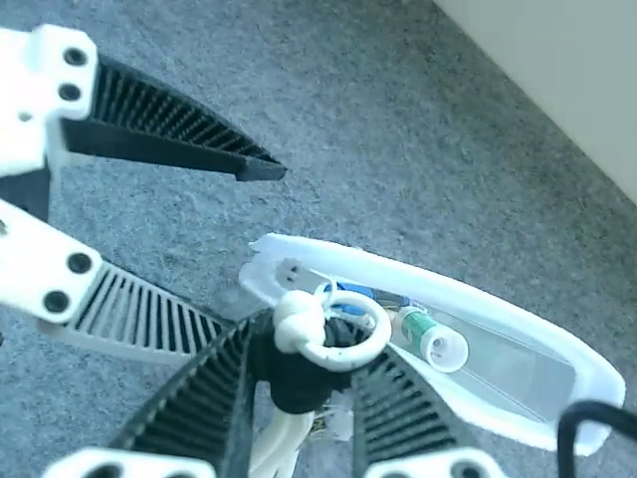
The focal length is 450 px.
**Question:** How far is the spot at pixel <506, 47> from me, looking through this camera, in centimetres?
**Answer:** 44 centimetres

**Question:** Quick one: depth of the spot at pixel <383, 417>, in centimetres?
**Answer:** 9 centimetres

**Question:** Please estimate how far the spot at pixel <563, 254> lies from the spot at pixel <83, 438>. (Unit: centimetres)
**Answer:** 39 centimetres

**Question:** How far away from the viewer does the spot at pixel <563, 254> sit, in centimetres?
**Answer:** 39 centimetres

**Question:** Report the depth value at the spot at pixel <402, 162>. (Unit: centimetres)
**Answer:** 38 centimetres

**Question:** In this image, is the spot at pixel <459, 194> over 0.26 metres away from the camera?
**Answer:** yes

